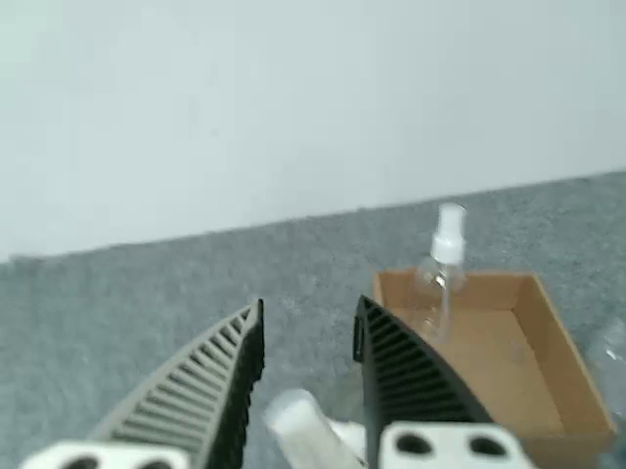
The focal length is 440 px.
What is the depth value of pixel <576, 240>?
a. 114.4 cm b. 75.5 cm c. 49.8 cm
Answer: c. 49.8 cm
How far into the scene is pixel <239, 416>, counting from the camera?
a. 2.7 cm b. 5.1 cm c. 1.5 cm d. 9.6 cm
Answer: d. 9.6 cm
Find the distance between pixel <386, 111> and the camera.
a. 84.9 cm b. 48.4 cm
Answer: b. 48.4 cm
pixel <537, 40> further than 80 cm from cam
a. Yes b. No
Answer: b. No
